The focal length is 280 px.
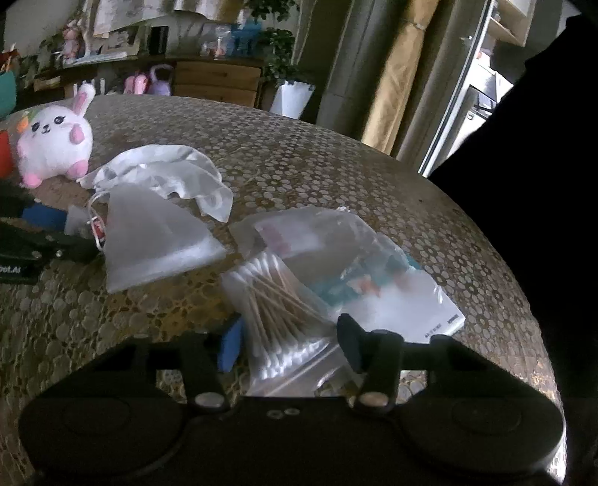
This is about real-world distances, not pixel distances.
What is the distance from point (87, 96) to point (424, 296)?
0.386 meters

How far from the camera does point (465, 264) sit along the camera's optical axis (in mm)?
295

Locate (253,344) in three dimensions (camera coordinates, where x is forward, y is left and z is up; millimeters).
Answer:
(137, 21, -46)

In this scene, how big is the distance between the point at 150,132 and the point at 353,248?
0.359 metres

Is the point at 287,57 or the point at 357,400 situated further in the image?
the point at 287,57

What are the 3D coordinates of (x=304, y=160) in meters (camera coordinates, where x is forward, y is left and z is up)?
(0.384, -0.014, 0.135)

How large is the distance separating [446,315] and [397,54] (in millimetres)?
1413

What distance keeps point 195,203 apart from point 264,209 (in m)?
0.068

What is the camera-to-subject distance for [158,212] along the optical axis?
0.186 m

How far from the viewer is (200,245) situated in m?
0.177

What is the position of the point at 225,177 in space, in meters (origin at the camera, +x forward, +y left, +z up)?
(0.305, 0.079, 0.089)

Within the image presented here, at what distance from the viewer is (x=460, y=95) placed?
1.066 m

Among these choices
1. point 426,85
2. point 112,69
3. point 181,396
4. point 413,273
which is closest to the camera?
point 181,396

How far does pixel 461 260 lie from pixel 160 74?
5.801 ft

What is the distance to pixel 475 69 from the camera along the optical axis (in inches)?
38.74

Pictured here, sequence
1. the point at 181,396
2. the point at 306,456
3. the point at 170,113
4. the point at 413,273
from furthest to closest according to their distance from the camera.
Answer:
the point at 170,113, the point at 413,273, the point at 181,396, the point at 306,456

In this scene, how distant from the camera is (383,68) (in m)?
1.127

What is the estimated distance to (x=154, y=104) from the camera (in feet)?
1.547

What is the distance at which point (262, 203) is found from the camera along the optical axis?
0.282 meters

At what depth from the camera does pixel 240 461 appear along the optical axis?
3.9cm

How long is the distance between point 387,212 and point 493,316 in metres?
0.180

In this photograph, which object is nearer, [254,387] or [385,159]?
[254,387]

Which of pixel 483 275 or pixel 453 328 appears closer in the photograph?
pixel 453 328
